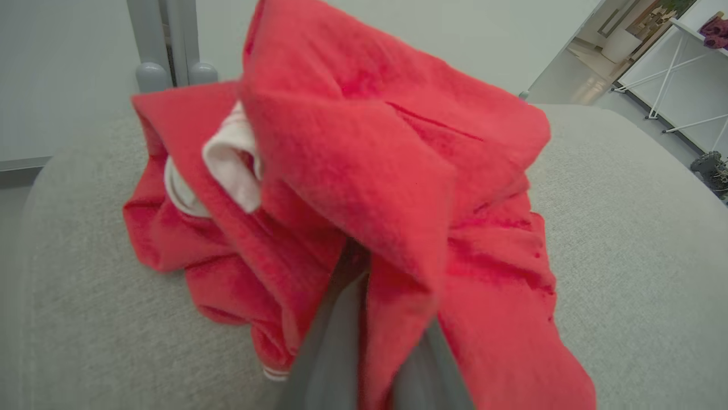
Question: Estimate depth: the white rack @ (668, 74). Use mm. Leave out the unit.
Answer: 2459

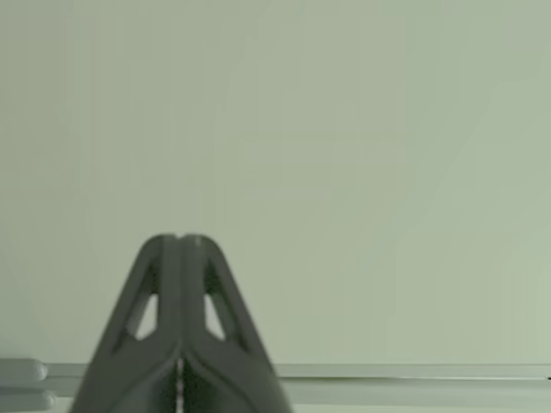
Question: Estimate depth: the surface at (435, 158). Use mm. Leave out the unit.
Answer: 711

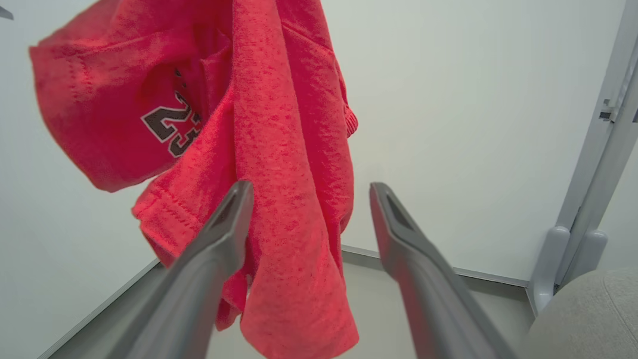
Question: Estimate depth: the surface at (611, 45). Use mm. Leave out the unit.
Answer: 477

